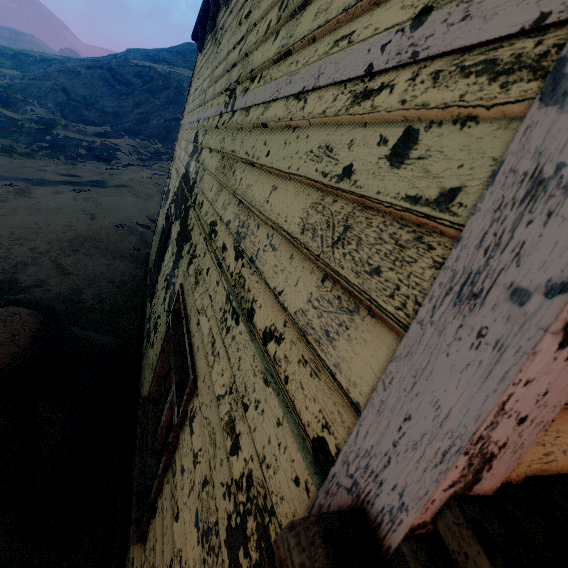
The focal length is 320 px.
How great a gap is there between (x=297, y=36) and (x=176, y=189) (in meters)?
4.98

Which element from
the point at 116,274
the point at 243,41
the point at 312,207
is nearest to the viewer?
the point at 312,207

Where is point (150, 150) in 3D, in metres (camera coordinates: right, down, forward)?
(-10.29, -10.28, 24.12)

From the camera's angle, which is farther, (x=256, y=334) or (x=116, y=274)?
(x=116, y=274)

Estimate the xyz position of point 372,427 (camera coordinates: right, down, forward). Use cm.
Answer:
(17, 28, 64)

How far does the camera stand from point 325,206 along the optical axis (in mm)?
1023

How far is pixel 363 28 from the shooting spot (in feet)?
3.36

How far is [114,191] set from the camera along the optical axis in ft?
52.6

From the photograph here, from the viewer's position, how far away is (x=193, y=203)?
3655mm

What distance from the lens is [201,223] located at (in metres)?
2.90

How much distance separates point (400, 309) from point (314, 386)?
362 millimetres

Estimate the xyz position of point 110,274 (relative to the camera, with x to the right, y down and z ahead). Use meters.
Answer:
(-5.60, -0.31, 10.07)

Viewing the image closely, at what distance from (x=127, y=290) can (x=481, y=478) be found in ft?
33.9

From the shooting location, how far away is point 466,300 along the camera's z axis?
0.53 metres

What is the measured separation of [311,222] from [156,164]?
23667 mm

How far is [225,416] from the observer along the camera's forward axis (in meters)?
1.39

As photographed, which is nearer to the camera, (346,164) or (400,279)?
(400,279)

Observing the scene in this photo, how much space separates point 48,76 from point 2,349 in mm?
39782

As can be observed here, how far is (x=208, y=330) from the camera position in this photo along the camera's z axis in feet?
6.34

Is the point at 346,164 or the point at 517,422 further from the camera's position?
the point at 346,164

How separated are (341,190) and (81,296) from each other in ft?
30.6

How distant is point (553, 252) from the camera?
17.1 inches

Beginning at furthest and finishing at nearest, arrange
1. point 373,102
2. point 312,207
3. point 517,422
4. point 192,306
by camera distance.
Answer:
point 192,306 > point 312,207 > point 373,102 > point 517,422
